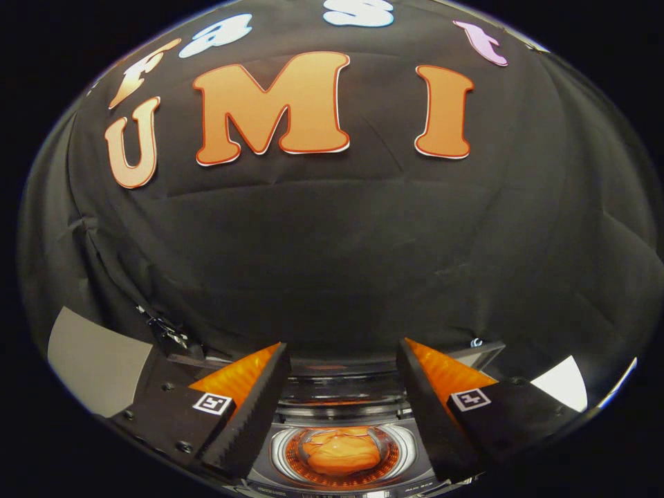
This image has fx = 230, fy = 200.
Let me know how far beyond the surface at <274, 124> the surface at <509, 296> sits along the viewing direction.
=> Approx. 0.348 m.
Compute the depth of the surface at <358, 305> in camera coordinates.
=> Approx. 0.711 m.
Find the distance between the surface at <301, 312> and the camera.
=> Approx. 0.721 m.
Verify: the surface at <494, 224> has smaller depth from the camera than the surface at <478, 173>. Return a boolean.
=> False
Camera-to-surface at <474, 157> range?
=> Approx. 0.458 m.
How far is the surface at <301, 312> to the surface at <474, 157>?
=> Approx. 0.745 m.
